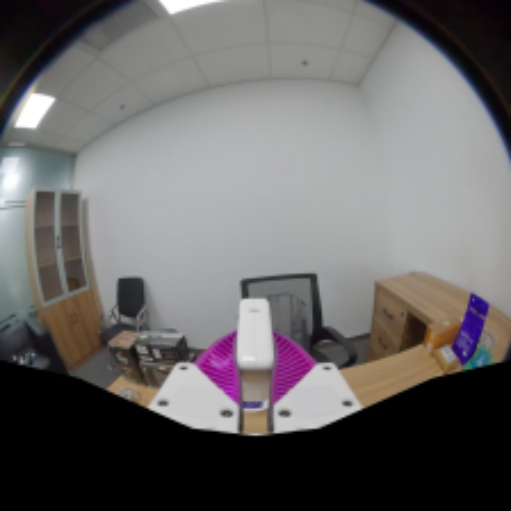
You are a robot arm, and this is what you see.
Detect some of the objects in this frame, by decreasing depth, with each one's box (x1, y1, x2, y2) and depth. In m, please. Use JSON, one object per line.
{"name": "black chair", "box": [100, 278, 148, 344], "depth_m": 1.590}
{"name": "black chair", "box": [242, 274, 358, 367], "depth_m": 1.019}
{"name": "wooden drawer cabinet", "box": [367, 283, 427, 360], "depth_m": 0.861}
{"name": "black cardboard box", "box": [135, 331, 189, 365], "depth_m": 0.390}

